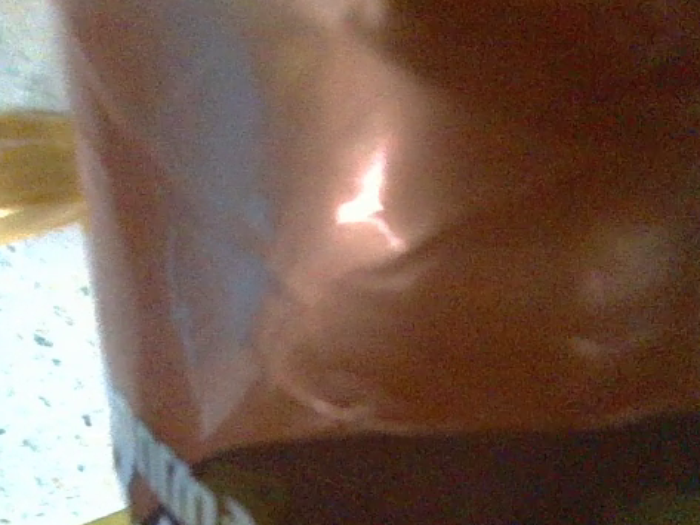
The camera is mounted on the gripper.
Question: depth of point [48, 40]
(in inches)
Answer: 6 inches.

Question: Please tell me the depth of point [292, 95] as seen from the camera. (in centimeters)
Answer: Point [292, 95] sits about 13 centimeters away.

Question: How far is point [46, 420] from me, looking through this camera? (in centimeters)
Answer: The camera is 16 centimeters from point [46, 420].

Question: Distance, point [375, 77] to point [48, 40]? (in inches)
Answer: Straight line: 3 inches.

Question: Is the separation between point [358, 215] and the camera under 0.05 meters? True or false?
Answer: False.

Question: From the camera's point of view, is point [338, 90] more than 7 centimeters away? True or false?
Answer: True.

